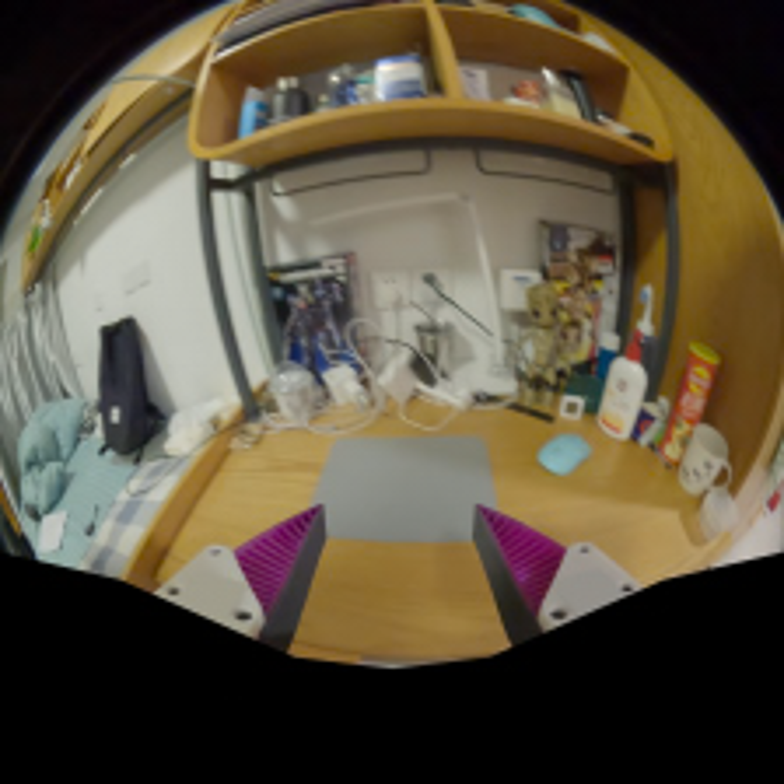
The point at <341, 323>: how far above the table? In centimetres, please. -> 16.1 centimeters
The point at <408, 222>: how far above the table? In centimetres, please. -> 36.2 centimeters
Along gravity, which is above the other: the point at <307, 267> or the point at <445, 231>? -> the point at <445, 231>
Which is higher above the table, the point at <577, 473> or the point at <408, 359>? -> the point at <408, 359>
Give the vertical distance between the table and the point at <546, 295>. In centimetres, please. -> 21.5 centimeters
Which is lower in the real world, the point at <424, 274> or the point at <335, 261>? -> the point at <424, 274>
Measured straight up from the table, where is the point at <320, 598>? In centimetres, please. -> 0.0 centimeters
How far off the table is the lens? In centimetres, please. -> 34.1 centimeters
